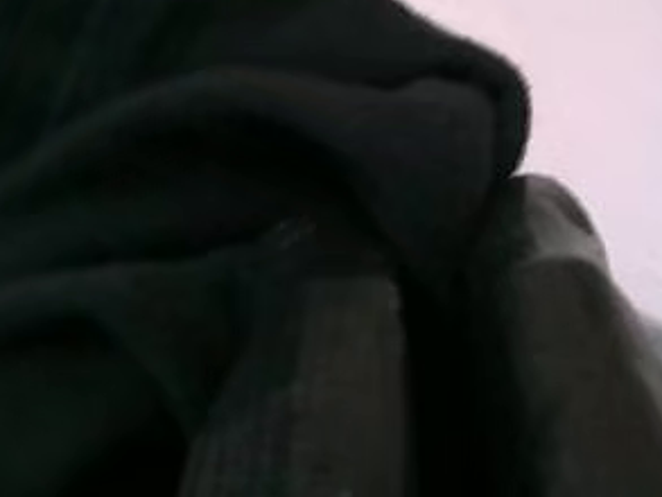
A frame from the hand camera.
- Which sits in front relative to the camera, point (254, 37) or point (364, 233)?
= point (364, 233)
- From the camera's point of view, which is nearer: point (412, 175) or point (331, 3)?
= point (412, 175)
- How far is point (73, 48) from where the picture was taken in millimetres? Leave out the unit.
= 122
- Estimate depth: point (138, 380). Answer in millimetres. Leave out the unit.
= 84
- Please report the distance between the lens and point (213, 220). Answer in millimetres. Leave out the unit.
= 93
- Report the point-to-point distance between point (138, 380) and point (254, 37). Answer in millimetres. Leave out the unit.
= 46
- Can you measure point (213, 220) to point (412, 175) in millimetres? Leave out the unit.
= 22
